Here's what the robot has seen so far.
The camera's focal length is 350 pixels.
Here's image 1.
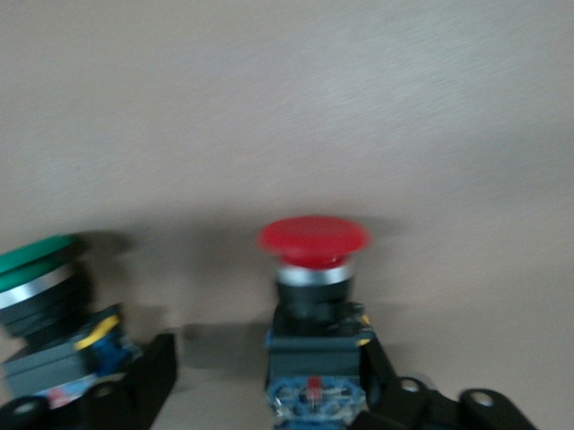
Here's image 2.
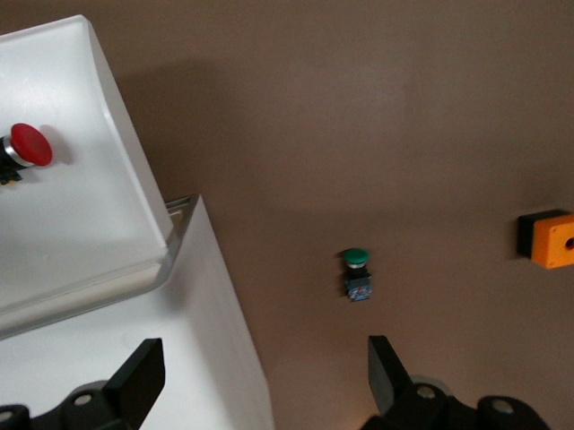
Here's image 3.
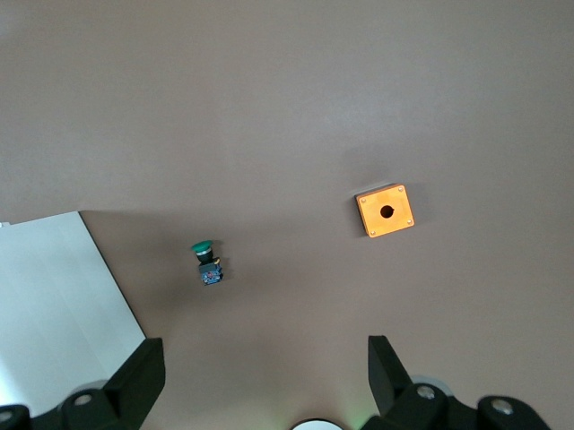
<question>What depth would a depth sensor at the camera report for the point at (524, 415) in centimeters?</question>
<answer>roughly 9.2 cm</answer>
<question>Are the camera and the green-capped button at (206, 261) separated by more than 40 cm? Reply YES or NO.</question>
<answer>YES</answer>
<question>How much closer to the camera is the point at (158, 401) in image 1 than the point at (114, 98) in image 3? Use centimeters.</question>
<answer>50.1 cm</answer>
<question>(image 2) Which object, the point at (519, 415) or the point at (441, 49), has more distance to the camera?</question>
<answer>the point at (441, 49)</answer>
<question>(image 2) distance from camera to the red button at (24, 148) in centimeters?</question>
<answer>roughly 28.3 cm</answer>
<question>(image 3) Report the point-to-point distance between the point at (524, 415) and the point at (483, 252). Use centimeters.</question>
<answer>roughly 63.5 cm</answer>
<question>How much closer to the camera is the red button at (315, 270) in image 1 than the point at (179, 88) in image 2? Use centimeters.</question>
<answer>33.3 cm</answer>
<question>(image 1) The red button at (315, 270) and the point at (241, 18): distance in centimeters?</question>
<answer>roughly 10.0 cm</answer>
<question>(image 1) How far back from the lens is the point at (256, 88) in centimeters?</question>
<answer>roughly 13.7 cm</answer>
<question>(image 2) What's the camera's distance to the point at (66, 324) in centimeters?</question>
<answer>roughly 24.9 cm</answer>
